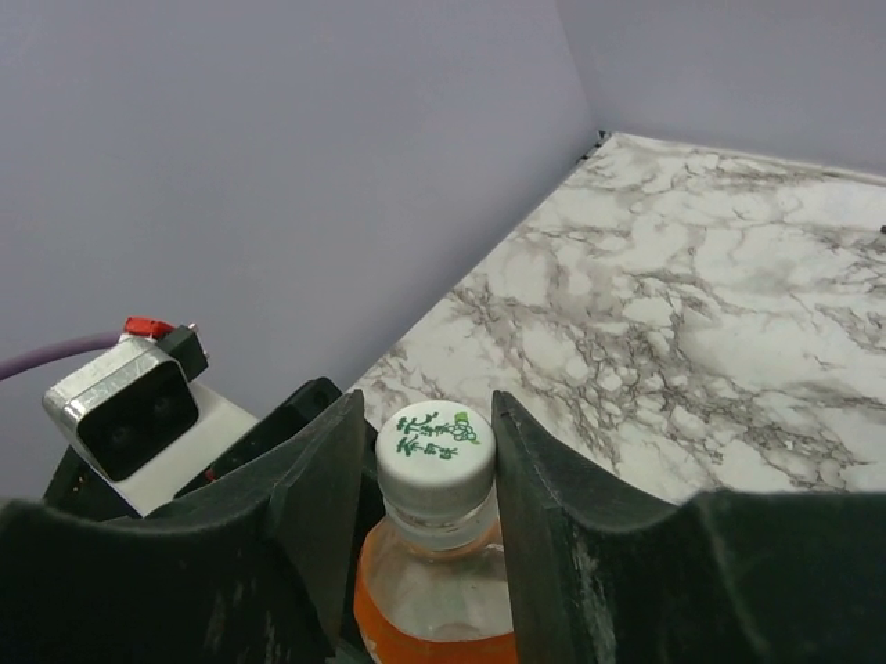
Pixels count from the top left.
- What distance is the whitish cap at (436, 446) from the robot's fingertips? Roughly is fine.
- Distance is 2cm.
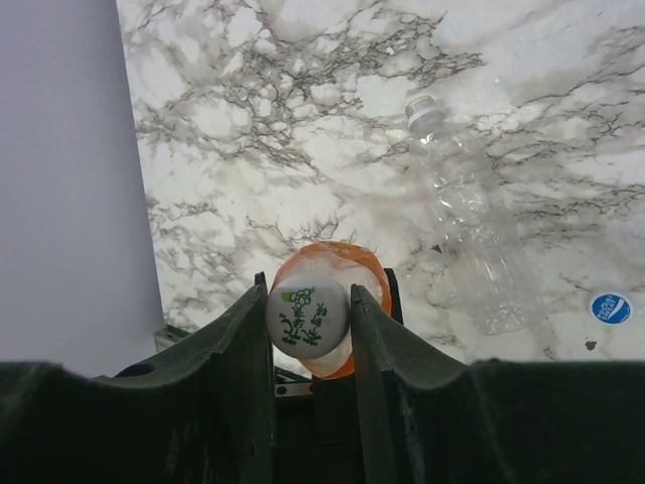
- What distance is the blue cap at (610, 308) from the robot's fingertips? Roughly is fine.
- Distance is 28cm.
